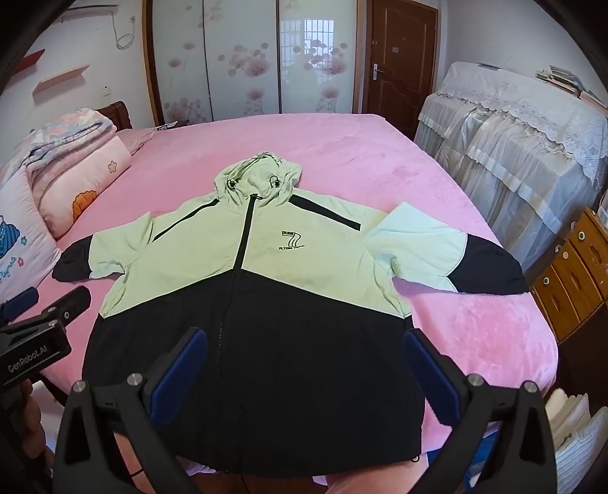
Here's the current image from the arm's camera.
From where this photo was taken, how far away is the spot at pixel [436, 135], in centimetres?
about 135.8 centimetres
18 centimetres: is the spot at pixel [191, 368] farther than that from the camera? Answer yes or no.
no
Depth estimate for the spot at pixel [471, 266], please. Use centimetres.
about 39.0 centimetres
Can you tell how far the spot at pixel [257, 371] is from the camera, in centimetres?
about 26.9 centimetres
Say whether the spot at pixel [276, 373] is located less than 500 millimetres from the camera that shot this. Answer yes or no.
yes
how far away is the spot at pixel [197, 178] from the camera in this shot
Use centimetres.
about 69.0 centimetres
